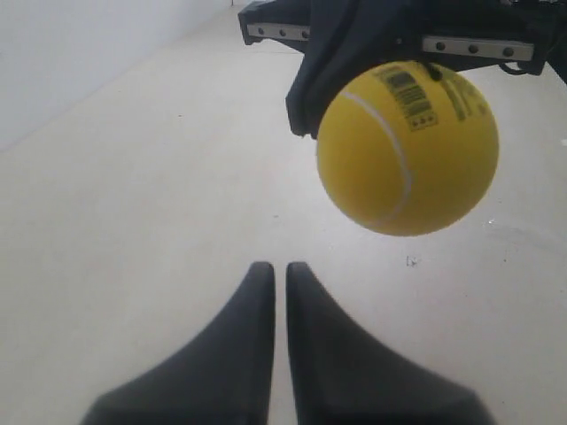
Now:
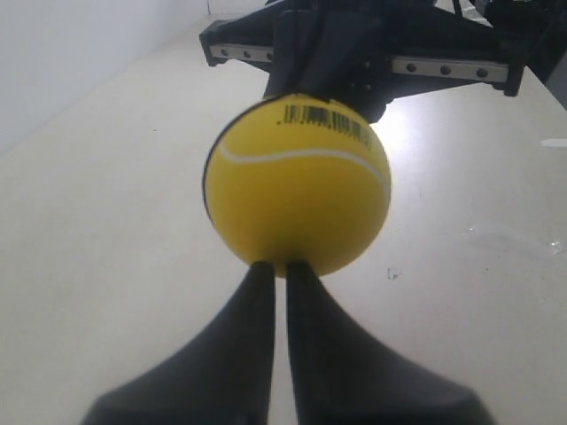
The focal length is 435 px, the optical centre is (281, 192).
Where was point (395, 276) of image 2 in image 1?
[414, 263]
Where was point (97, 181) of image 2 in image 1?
[124, 162]
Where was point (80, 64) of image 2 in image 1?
[108, 49]
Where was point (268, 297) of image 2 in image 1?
on the gripper
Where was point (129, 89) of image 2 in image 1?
[154, 76]
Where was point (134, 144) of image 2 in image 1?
[159, 129]
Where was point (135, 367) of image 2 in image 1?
[161, 335]
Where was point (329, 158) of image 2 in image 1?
[371, 128]
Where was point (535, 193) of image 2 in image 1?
[556, 190]
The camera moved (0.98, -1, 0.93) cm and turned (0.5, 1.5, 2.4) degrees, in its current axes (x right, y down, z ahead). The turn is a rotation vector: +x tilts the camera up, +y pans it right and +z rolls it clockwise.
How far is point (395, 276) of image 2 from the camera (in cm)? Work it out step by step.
In image 1: (414, 263)
Lens distortion: small
Corrected for the turn = (414, 263) rotated by (-0.5, -1.5, -2.4) degrees = (405, 261)
Disparity in y = 261 − 276 = -15 px
Pixels from centre = 261 − 192 = 69 px
Depth = (focal length × move down − pixels from centre × move ahead) / disparity = (435 × (-1) − 69 × 0.93) / (-15) = (-435 − 64.17) / (-15) = -499.17 / (-15) = 33.3 cm
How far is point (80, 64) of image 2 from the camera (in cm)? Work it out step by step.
In image 1: (108, 49)
Lens distortion: small
Corrected for the turn = (108, 49) rotated by (-0.5, -1.5, -2.4) degrees = (89, 59)
Disparity in x = 89 − 80 = 9 px, too small to triangulate
Depth ≈ 64.8 cm
